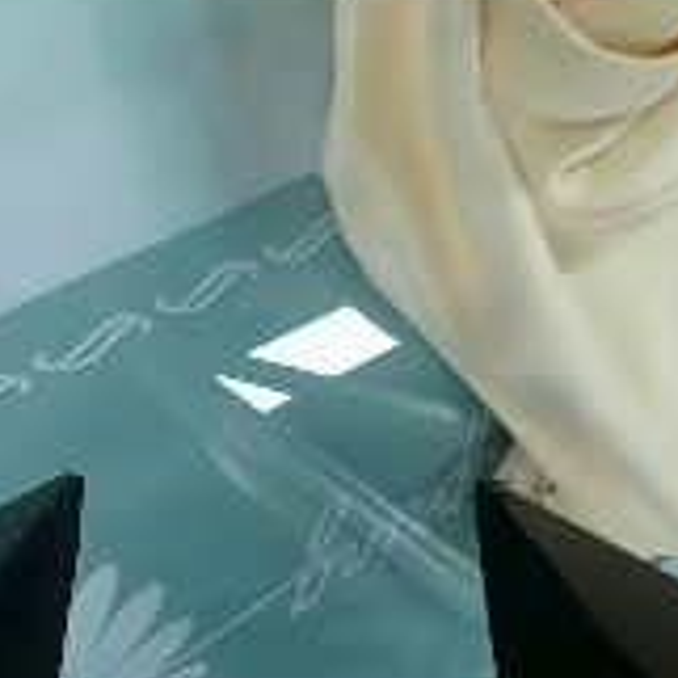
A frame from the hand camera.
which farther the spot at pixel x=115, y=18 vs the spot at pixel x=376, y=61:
spot at pixel x=376, y=61
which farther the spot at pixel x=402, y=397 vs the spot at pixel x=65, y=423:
spot at pixel x=402, y=397
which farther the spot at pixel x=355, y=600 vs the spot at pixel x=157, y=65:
spot at pixel x=355, y=600
